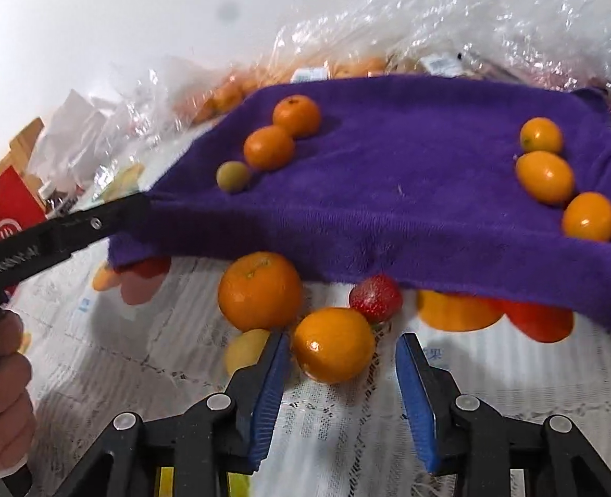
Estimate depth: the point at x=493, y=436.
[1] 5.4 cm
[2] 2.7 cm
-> 1
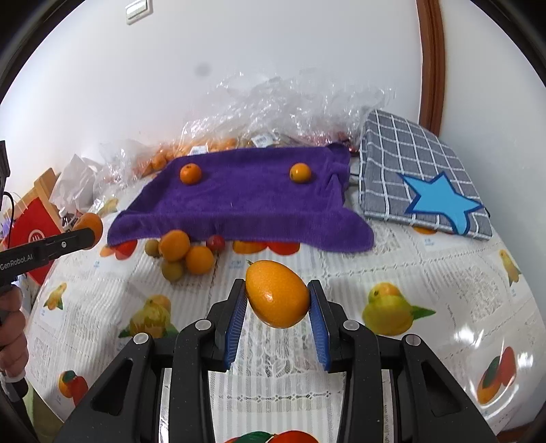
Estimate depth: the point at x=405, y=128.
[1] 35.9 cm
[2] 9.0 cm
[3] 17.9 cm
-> 1
